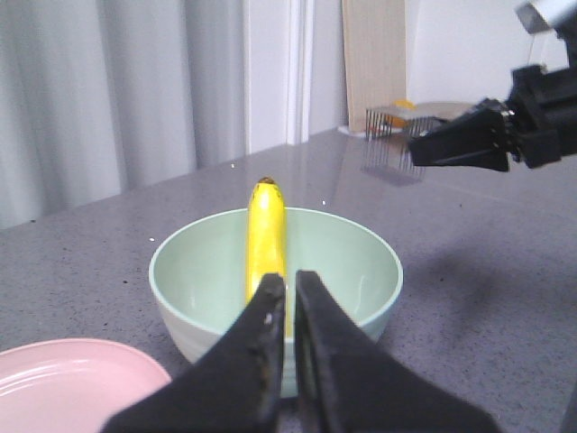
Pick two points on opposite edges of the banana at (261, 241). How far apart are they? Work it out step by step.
Physical size ≈ 3.7 cm
Edge pixels: (246, 241), (286, 241)
Apparent size = 286 - 246 = 40 px
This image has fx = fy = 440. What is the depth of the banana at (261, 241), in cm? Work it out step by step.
Depth = focal length × physical size / apparent size = 440 × 3.7 / 40 = 40.7 cm
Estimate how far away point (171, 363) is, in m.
0.376
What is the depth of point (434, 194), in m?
0.770
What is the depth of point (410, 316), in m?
0.458
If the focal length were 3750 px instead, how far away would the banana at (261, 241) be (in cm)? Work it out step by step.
Depth = focal length × physical size / apparent size = 3750 × 3.7 / 40 = 346.9 cm
